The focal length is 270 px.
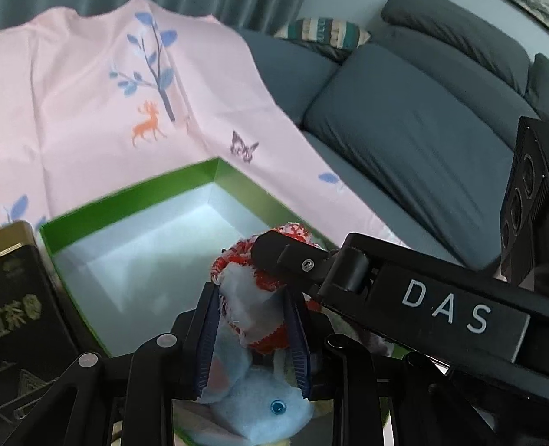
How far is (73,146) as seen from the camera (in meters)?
0.296

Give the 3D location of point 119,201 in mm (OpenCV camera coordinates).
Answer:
(-130, -18, 199)

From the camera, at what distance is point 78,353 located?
91 mm

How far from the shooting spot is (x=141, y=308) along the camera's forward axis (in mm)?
202

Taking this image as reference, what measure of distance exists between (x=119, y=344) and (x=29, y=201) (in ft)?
0.701

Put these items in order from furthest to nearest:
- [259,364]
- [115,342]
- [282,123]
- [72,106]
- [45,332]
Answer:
[282,123] → [72,106] → [115,342] → [259,364] → [45,332]

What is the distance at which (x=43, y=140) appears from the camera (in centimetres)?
27.2

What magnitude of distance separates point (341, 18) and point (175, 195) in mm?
1173

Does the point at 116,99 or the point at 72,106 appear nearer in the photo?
the point at 72,106

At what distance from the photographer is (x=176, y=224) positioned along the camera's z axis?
28.0cm

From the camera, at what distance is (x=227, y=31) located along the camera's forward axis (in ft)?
1.559

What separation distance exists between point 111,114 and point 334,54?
2.509 ft

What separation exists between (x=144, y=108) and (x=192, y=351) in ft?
1.341

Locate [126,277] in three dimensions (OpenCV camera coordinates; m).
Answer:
(-0.135, 0.051, 0.215)

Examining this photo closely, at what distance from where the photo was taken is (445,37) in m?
0.559

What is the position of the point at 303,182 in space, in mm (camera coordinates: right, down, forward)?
(50, -70, 453)

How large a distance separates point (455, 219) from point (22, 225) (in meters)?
0.707

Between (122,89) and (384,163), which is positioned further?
(384,163)

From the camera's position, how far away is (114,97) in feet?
1.092

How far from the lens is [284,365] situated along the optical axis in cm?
13.9

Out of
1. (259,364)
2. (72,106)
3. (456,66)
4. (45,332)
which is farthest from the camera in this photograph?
(456,66)

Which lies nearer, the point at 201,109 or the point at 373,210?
the point at 201,109

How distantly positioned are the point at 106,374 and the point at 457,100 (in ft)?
2.780
